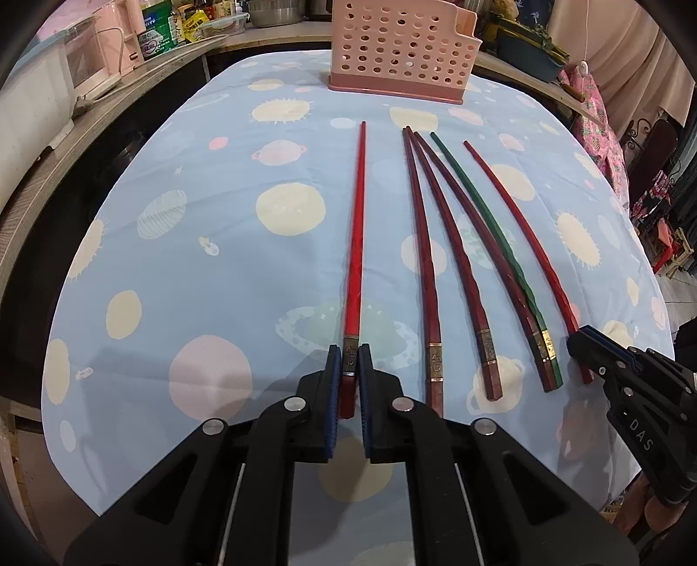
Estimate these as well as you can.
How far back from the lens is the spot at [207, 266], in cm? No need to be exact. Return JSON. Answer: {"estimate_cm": 15}
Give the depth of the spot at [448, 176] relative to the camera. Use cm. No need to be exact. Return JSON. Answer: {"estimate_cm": 19}
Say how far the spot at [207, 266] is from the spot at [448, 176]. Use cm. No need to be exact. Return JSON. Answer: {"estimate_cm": 19}
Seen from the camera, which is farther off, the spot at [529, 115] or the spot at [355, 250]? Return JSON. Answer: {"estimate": "spot at [529, 115]"}
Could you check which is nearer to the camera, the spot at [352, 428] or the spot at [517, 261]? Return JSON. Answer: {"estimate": "spot at [352, 428]"}
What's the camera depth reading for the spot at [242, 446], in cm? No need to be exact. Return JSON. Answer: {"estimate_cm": 6}
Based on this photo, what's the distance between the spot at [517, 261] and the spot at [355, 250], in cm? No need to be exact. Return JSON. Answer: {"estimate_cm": 12}
